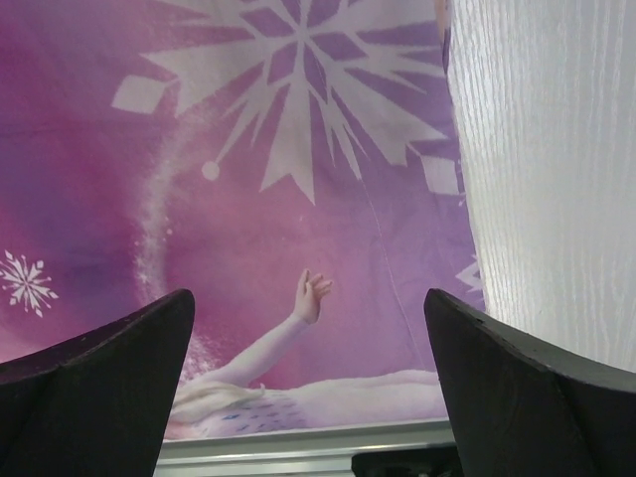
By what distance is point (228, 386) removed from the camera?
11.70 inches

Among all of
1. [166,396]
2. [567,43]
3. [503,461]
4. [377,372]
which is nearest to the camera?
[503,461]

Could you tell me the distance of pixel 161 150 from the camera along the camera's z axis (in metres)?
0.183

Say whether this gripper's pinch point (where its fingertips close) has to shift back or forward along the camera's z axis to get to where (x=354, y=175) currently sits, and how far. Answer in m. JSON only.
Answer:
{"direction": "forward", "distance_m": 0.031}

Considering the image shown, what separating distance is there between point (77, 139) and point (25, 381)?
0.153 meters

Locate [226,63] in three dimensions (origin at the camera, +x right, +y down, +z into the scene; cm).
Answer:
(-3.7, -7.2, 15.7)

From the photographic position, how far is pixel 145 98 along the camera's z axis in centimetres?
16.8

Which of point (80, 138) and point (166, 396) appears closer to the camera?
point (166, 396)

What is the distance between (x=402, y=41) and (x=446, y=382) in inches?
4.88

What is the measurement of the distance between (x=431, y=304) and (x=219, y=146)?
116mm

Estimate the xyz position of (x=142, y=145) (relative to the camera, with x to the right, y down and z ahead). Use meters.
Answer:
(-0.082, -0.045, 0.182)

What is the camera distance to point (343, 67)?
153 millimetres

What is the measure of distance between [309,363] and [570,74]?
21.8cm

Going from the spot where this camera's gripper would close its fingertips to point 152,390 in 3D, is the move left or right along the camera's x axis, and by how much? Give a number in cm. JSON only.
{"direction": "left", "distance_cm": 4.4}

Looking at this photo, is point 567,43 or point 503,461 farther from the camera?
point 567,43

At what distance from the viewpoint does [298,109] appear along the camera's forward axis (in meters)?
0.165

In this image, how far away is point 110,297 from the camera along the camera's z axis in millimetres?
243

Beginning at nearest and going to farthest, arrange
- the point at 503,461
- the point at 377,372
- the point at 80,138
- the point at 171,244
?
the point at 503,461 < the point at 80,138 < the point at 171,244 < the point at 377,372

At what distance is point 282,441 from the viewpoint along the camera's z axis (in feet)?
1.153

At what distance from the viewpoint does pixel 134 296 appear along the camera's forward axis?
0.242m

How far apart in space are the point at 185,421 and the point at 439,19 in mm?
341

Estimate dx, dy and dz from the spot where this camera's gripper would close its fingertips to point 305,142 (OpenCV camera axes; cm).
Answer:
(-0.2, -6.4, 2.4)

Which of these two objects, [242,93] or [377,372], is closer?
[242,93]

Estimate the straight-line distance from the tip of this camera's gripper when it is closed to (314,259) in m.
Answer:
0.064

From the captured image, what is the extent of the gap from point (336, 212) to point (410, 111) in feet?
0.191

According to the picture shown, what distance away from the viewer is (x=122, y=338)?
0.094 metres

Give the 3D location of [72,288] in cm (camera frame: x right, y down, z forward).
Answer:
(-15.4, 2.9, 24.1)
